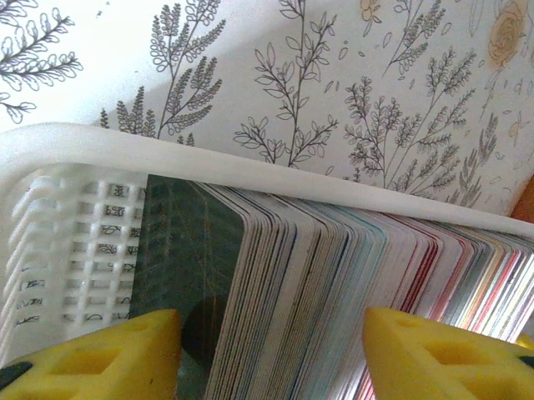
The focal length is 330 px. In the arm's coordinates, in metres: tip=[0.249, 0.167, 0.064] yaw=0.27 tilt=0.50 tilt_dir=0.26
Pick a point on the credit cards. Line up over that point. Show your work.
Credit cards: pixel (334, 275)
Spot straight below the gripper: (273, 323)
Error right in the image: about 0.017 m
Error up in the image: about 0.013 m
Image right, in the arm's axes = (cos(yaw), sin(yaw)) = (cos(0.27), sin(0.27)) = (0.964, 0.267)
Image up, in the arm's axes = (-sin(yaw), cos(yaw)) = (-0.267, 0.964)
Move = error right * image right + error up * image up = 0.017 * (0.964, 0.267) + 0.013 * (-0.267, 0.964) = (0.013, 0.017) m
Goal = tip + move = (0.249, 0.167) + (0.013, 0.017) = (0.262, 0.184) m
Length of the move = sqrt(0.013^2 + 0.017^2) = 0.021 m
Already lined up (within 0.02 m)? 0.021 >= 0.02, so no
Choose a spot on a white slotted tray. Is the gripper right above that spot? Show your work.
White slotted tray: pixel (250, 171)
Spot straight below the gripper: (273, 323)
Error right in the image: about 0.000 m
Error up in the image: about 0.042 m
Image right, in the arm's axes = (cos(yaw), sin(yaw)) = (cos(0.27), sin(0.27)) = (0.964, 0.267)
Image up, in the arm's axes = (-sin(yaw), cos(yaw)) = (-0.267, 0.964)
Move = error right * image right + error up * image up = 0.000 * (0.964, 0.267) + 0.042 * (-0.267, 0.964) = (-0.011, 0.040) m
Goal = tip + move = (0.249, 0.167) + (-0.011, 0.040) = (0.238, 0.207) m
Length of the move = sqrt((-0.011)^2 + 0.040^2) = 0.041 m
Lined up (within 0.02 m)? 0.041 >= 0.02, so no
